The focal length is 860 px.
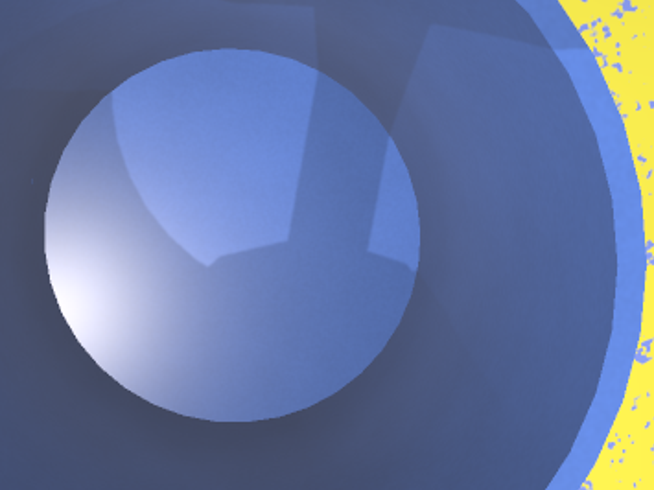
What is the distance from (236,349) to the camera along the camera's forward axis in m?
0.17

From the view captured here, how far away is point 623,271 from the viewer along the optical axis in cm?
8.4

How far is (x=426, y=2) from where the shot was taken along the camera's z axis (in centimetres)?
9.9

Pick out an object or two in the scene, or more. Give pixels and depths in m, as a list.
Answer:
- mug (190, 260): 0.172 m

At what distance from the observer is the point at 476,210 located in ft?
0.43

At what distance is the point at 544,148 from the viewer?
0.10m

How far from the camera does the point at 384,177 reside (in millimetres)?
175

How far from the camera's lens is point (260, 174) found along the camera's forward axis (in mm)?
172
